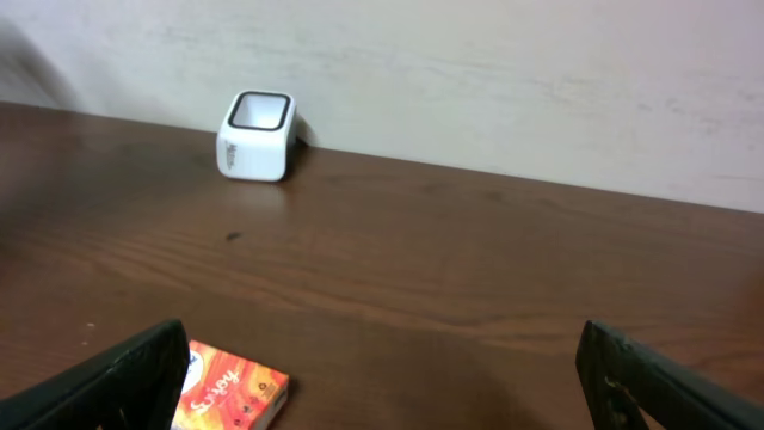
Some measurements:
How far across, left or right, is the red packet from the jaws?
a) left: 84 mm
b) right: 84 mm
a) left: 84 mm
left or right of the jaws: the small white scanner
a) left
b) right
a) left
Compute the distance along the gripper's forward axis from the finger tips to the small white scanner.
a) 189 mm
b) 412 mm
b) 412 mm
